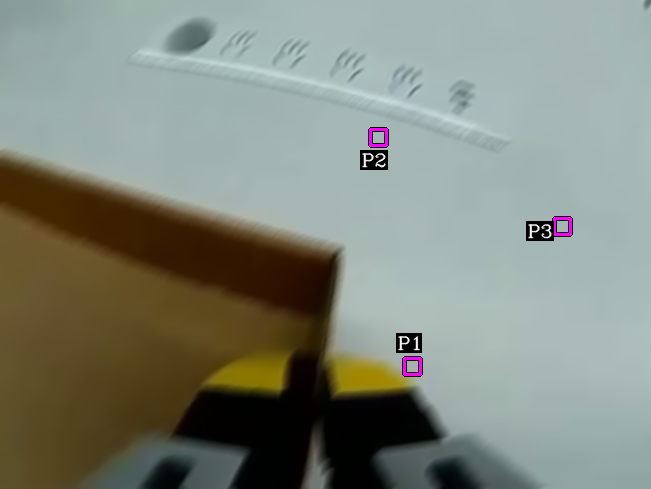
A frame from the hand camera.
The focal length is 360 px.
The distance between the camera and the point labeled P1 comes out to 172 mm.
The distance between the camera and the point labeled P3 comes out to 201 mm.
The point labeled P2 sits 209 mm from the camera.
